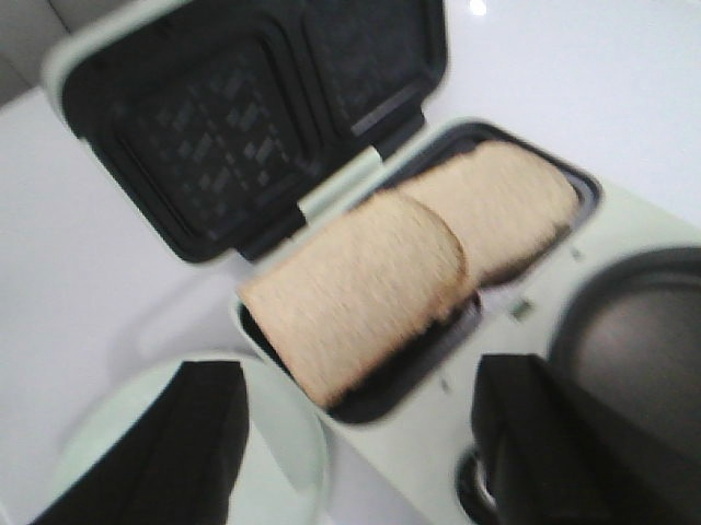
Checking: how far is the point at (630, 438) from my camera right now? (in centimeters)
The point at (630, 438) sits about 7.8 cm away.
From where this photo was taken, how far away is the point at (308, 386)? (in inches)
It's 12.4 in away.
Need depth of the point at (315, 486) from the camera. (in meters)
Roughly 0.348 m from the viewpoint.
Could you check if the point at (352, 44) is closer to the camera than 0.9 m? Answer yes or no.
Yes.
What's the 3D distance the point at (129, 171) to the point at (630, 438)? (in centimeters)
About 27.4 cm apart.
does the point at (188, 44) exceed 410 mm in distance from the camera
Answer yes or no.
No.
